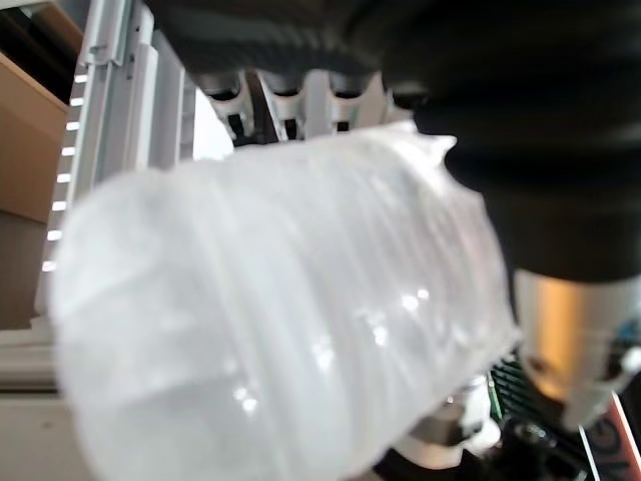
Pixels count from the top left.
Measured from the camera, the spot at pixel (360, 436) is 0.100 metres away.
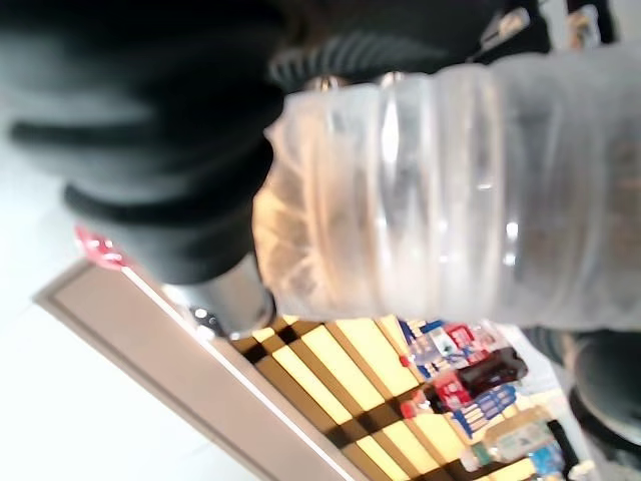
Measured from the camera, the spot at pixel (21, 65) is 0.066 metres away.
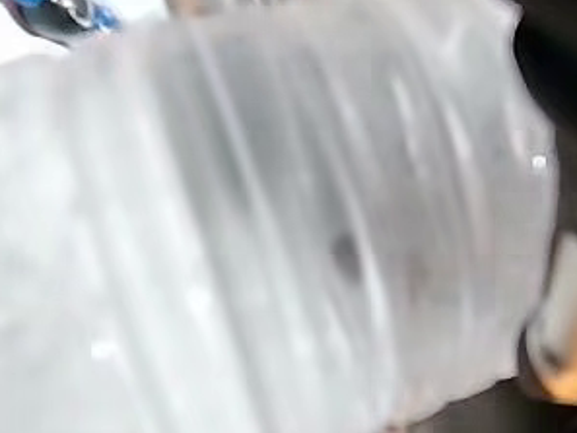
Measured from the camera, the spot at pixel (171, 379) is 0.094 metres away.
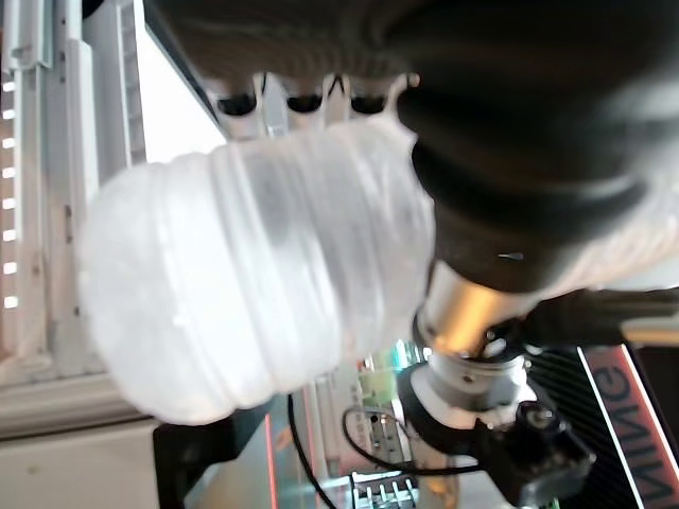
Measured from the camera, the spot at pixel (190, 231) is 0.087 metres away.
